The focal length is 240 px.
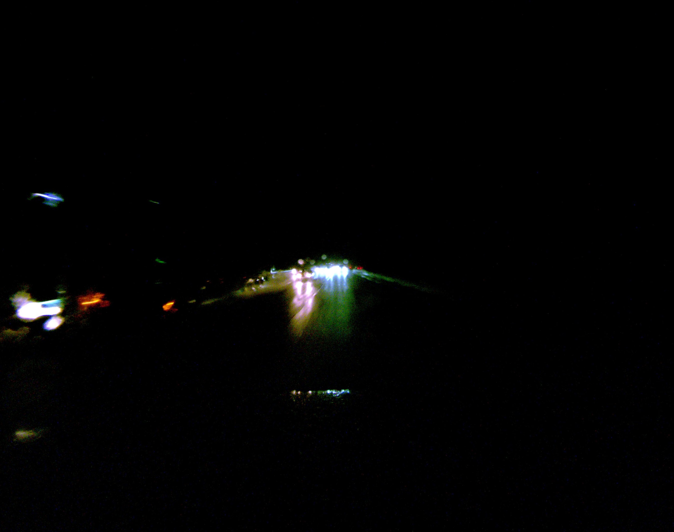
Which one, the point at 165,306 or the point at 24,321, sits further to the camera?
the point at 165,306

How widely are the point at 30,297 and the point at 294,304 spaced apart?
24.4 feet

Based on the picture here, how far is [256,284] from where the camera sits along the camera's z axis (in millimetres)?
17494

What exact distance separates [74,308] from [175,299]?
3.29m

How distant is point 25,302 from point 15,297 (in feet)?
1.57

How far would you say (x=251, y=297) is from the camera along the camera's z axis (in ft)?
46.9

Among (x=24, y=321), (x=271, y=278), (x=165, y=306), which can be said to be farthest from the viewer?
(x=271, y=278)

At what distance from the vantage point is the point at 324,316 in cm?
803

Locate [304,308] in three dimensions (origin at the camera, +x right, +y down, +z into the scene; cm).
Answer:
(-136, 161, 945)

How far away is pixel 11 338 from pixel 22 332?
18cm

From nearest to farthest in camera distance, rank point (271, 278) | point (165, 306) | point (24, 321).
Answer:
1. point (24, 321)
2. point (165, 306)
3. point (271, 278)

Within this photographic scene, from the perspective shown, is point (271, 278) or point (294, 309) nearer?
point (294, 309)

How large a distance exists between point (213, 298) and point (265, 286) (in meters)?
7.14

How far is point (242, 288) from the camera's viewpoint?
14987 mm

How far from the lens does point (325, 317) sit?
762 cm

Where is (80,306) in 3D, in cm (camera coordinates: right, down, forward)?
(-608, 88, 559)

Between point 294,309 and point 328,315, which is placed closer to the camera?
point 328,315

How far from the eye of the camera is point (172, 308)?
856 centimetres

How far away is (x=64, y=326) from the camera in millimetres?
5305

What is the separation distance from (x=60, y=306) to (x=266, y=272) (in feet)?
46.8

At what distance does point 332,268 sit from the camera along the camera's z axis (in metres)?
67.3

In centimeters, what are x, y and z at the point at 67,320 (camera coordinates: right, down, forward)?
(-613, 117, 536)

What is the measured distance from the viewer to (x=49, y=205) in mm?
5450
